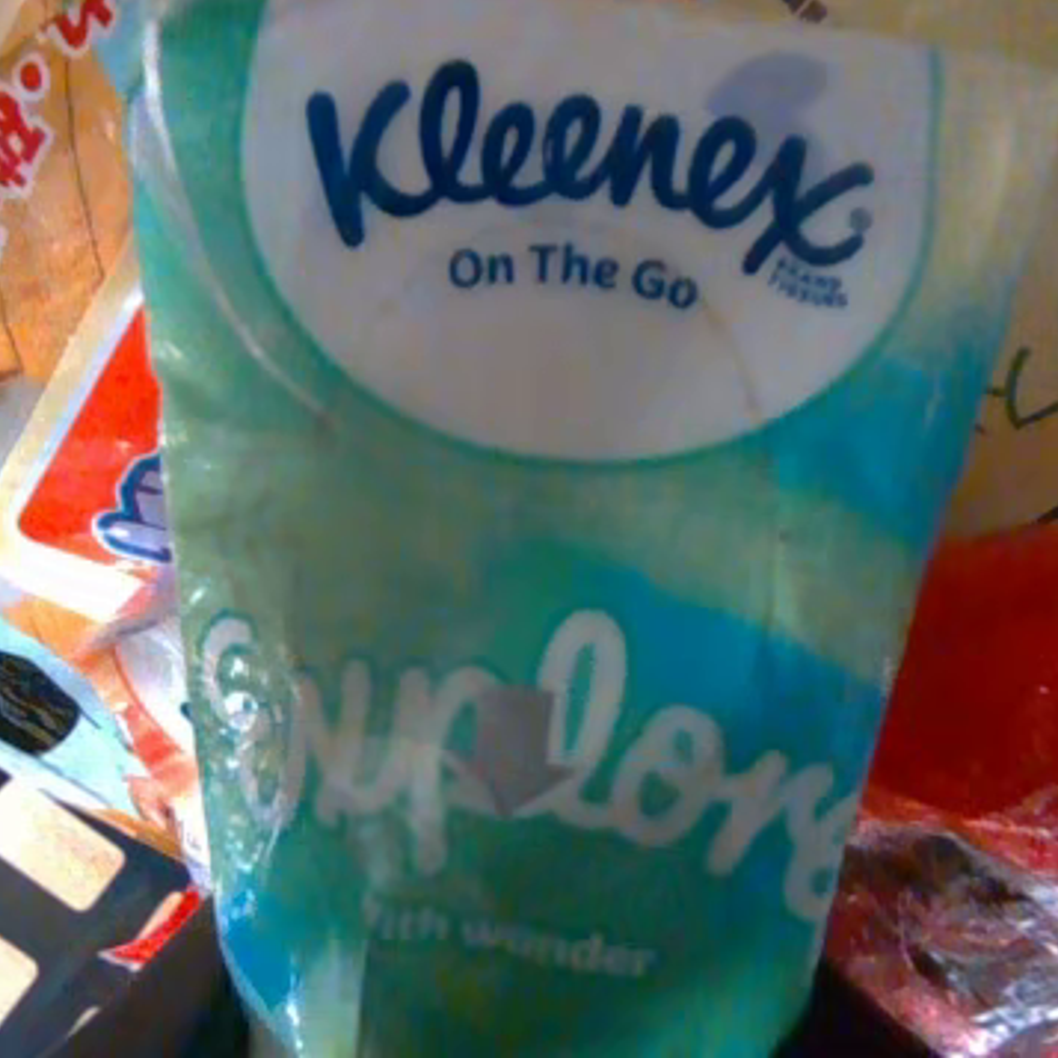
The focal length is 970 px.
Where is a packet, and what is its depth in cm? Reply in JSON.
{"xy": [585, 244], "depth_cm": 5.4}
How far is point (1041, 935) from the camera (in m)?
0.090
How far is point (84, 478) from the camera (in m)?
0.099
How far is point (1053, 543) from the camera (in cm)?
6.8
